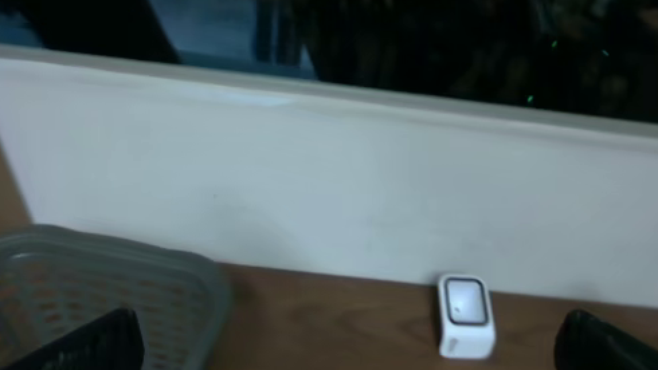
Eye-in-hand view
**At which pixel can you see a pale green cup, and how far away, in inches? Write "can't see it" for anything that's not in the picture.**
can't see it

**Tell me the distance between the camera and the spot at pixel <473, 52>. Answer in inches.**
That's 25.2 inches.

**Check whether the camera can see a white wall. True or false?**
true

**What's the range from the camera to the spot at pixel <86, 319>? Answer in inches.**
The spot at pixel <86, 319> sits about 22.9 inches away.

